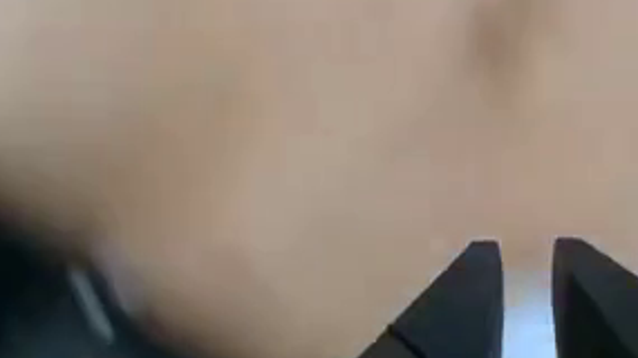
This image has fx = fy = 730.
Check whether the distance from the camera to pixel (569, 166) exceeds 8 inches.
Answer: Yes
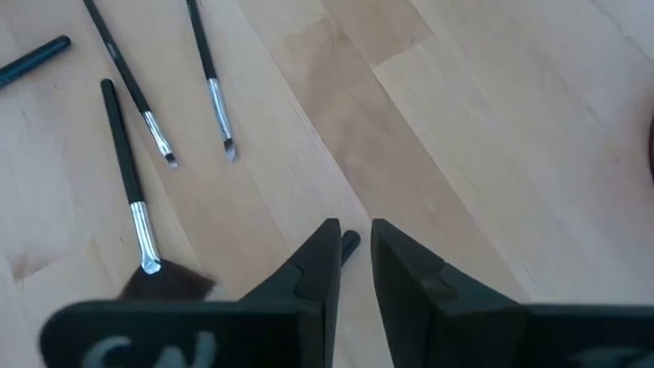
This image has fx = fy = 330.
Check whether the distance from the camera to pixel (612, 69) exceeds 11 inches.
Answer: No
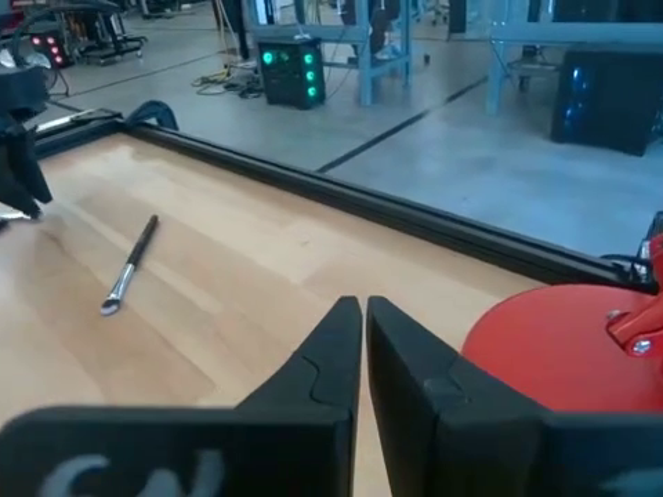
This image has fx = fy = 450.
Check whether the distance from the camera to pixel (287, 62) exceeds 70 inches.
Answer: Yes
